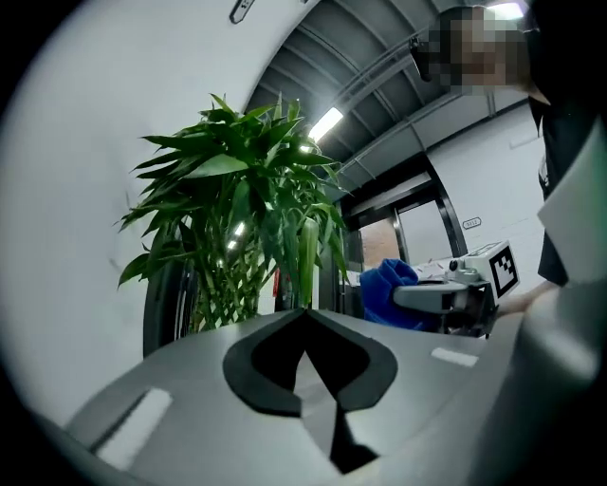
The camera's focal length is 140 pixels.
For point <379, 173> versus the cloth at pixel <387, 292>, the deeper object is point <379, 173>.
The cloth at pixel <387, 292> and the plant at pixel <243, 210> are 239mm apart.
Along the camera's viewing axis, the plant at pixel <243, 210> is 215mm out.
